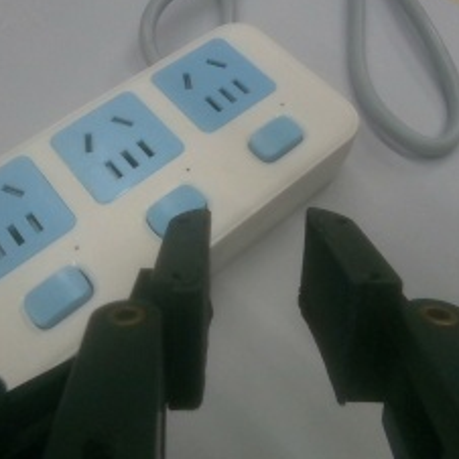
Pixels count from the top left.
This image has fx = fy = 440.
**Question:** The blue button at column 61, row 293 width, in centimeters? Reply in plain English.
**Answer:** To fit around the blue button at column 61, row 293, the fingers should spread 1.2 cm.

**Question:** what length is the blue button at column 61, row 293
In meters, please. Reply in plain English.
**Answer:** The longest visible dimension of the blue button at column 61, row 293 is 0.018 m.

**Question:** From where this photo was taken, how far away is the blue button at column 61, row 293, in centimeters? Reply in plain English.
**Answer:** The blue button at column 61, row 293 lies at roughly 12.4 cm from the camera.

